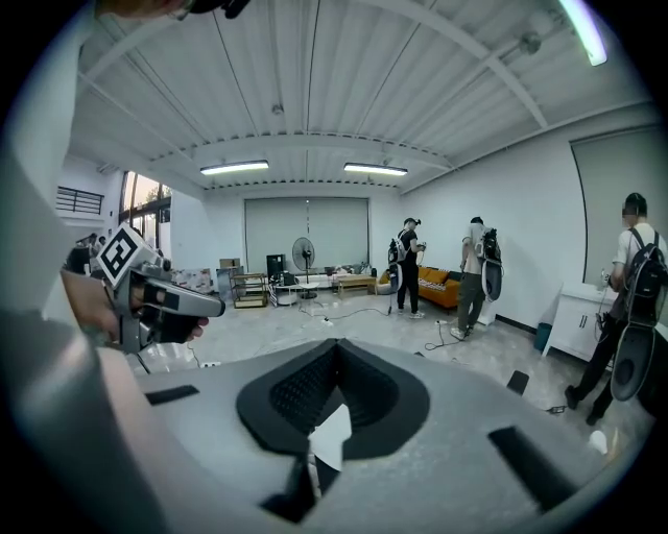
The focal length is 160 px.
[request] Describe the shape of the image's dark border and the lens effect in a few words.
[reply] Dark rounded corners, wide fisheye distortion
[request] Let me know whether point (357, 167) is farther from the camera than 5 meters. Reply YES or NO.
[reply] NO
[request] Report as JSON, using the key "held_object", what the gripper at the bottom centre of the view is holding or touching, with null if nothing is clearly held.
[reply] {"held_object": null}
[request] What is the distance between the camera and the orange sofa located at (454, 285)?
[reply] 2.29 meters
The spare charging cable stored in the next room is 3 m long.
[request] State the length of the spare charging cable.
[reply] 3 m
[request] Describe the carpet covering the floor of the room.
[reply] The floor isn't carpeted; it is a smooth, shiny, pale grey surface.
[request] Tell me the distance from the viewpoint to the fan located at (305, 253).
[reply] 3.77 meters
